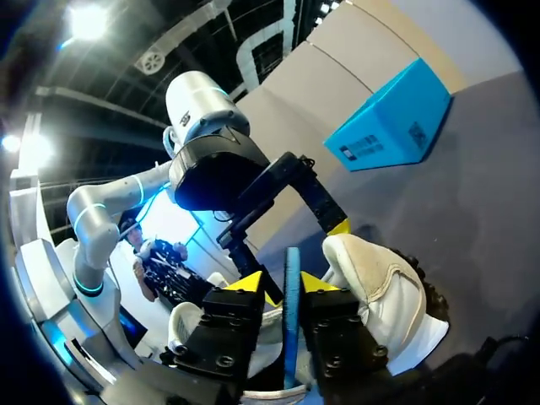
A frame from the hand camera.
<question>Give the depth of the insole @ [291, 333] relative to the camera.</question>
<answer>approx. 81 millimeters</answer>
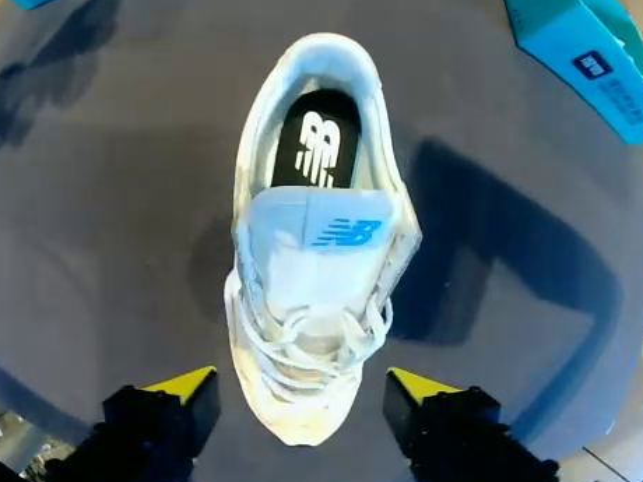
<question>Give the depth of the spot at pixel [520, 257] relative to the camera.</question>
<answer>approx. 274 millimeters</answer>
